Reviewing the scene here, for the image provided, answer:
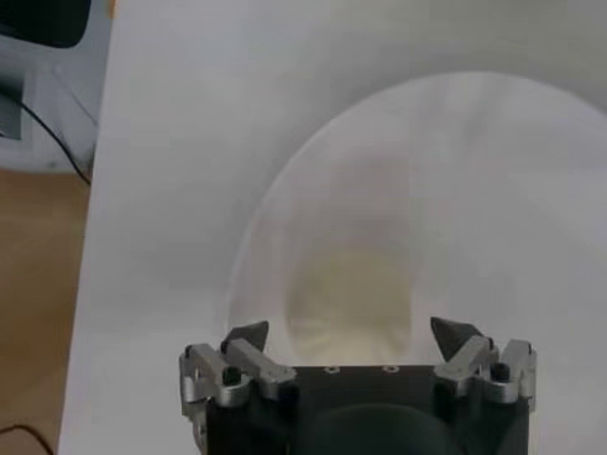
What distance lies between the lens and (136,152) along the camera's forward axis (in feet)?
0.821

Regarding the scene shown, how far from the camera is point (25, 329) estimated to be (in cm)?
100.0

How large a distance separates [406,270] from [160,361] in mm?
163

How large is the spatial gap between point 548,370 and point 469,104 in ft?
0.624

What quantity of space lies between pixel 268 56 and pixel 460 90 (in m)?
0.119

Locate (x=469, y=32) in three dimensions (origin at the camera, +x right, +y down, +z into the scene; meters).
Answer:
(0.110, -0.129, 0.265)

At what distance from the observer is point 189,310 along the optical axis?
25.5 cm

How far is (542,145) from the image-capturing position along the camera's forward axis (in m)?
0.254

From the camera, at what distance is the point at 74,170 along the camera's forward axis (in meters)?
0.850

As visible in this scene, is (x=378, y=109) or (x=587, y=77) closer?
(x=378, y=109)

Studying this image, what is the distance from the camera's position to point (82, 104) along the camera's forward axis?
0.782 m

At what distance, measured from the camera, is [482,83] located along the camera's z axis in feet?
0.786

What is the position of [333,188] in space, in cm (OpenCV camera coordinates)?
(1.8, -2.3, 24.8)

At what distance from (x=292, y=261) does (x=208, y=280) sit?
0.174 ft

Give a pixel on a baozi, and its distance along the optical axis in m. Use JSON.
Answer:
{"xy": [349, 298], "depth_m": 0.256}

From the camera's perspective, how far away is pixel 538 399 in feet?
0.887
